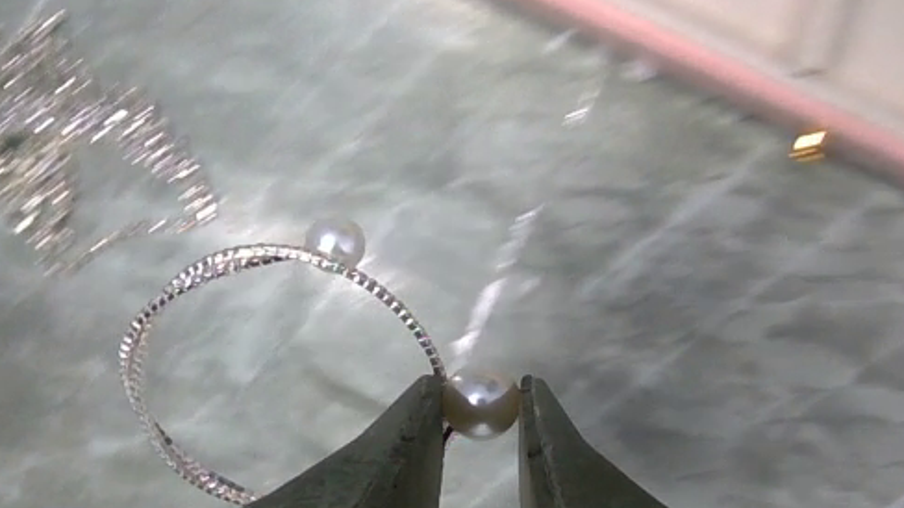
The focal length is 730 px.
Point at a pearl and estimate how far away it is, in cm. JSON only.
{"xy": [480, 401], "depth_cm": 15.1}
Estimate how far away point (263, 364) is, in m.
0.20
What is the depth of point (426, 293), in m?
0.20
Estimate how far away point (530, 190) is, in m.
0.19
